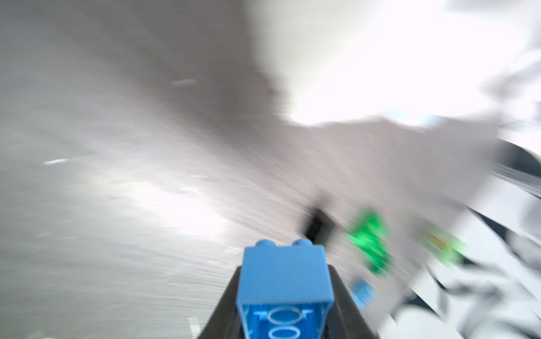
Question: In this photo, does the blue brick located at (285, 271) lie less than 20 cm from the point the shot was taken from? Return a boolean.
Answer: true

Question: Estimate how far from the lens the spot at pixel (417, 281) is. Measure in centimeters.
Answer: 66.6 cm

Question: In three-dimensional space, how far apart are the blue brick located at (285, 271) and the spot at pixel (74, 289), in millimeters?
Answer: 155 mm

